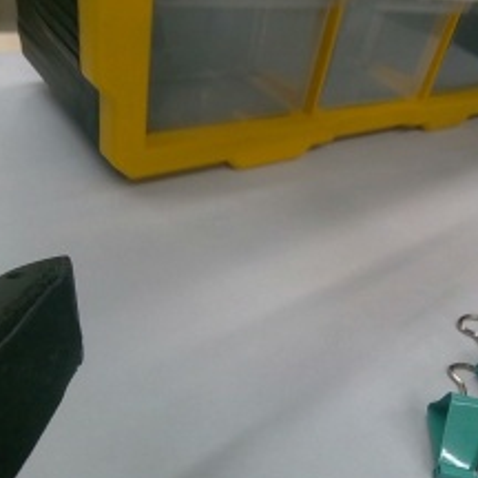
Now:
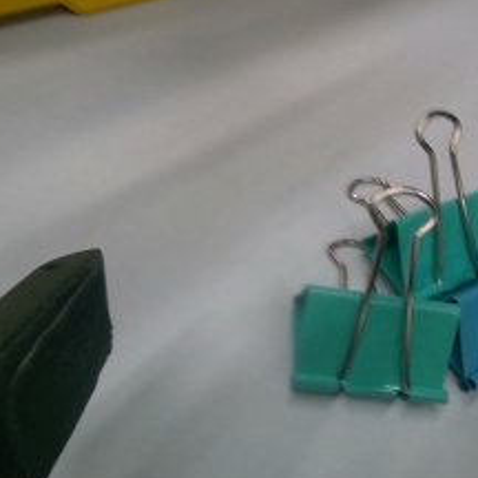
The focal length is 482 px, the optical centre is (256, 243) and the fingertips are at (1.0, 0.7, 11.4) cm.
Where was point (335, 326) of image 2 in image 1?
[470, 429]
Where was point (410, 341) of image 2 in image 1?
out of view
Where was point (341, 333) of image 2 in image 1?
[476, 435]
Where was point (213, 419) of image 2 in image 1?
out of view
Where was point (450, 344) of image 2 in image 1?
out of view
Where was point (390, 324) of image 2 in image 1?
out of view
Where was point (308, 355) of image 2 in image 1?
[450, 451]
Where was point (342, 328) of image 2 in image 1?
[476, 431]
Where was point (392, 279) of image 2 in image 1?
out of view
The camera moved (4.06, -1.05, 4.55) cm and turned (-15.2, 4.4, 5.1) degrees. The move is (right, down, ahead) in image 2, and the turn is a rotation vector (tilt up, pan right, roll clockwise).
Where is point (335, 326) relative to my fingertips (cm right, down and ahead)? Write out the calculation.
Same point in image 1: (470, 429)
Lens distortion: small
With the camera's turn undone = (470, 429) rotated by (15.2, -4.4, -5.1) degrees = (425, 274)
Shift in x = 425 − 335 = 90 px
Pixels from centre = 425 − 256 = 169 px
Depth = (focal length × move right − pixels from centre × move ahead) / shift = (482 × 4.06 − 169 × 4.55) / 90 = (1956.92 − 768.95) / 90 = 1187.97 / 90 = 13.2 cm
Right of the camera = (x − centre x) × depth / focal length = (335 − 256) × 13.2 / 482 = 2.2 cm
Down from the camera = (y − centre y) × depth / focal length = (326 − 243) × 13.2 / 482 = 2.3 cm
Offset = (right, down, depth) − fingertips = (2.2, 2.3, 13.2) − (1.0, 0.7, 11.4) = (1.2, 1.6, 1.8) cm
Is that point where the fingertips would close? no
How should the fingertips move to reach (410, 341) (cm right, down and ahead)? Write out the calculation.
Same point in image 1: out of view, so can't triangulate
Depth by eye ≈ 13.1 cm
Right of the camera = (x − centre x) × depth / focal length = (410 − 256) × 13.1 / 482 = 4.2 cm
Down from the camera = (y − centre y) × depth / focal length = (341 − 243) × 13.1 / 482 = 2.7 cm
Offset = (right, down, depth) − fingertips = (4.2, 2.7, 13.1) − (1.0, 0.7, 11.4) = (3.2, 2.0, 1.7) cm
Is that point where the fingertips would close? no
